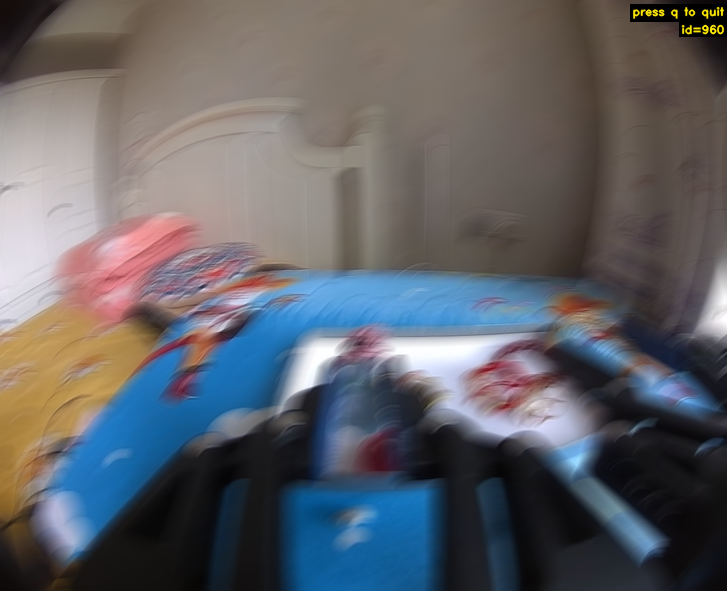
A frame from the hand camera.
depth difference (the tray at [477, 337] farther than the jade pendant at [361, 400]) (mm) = 185
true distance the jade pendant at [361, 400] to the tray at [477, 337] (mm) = 227
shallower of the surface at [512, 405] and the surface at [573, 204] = surface at [512, 405]
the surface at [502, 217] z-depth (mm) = 759
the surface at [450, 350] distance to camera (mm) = 293
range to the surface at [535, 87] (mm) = 555
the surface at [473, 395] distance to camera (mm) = 235
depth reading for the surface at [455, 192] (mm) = 774
